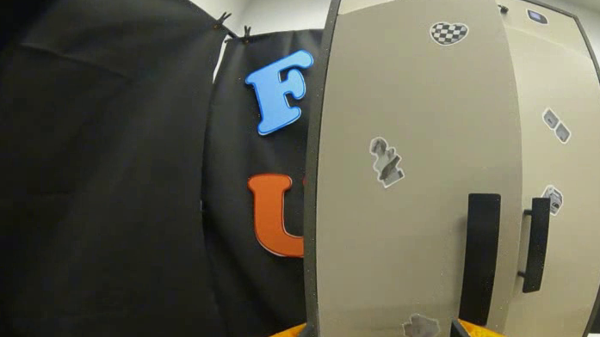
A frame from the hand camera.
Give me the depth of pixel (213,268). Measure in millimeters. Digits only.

931

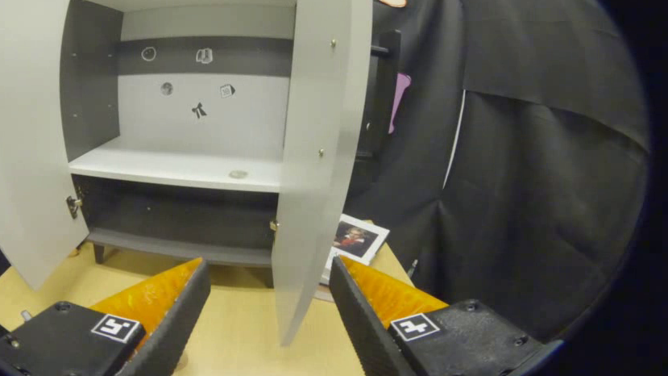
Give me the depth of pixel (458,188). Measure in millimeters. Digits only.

1082

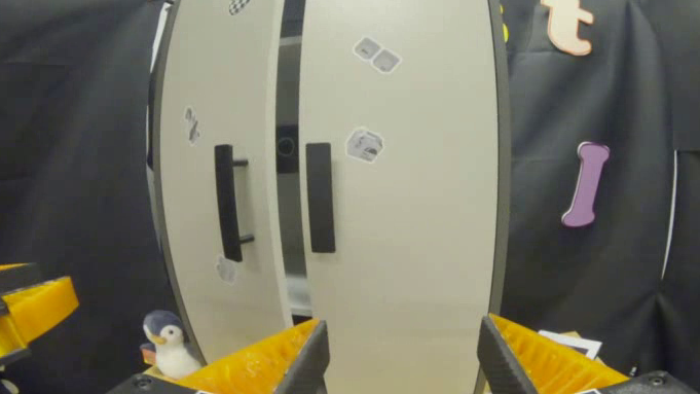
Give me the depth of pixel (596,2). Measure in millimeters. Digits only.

692

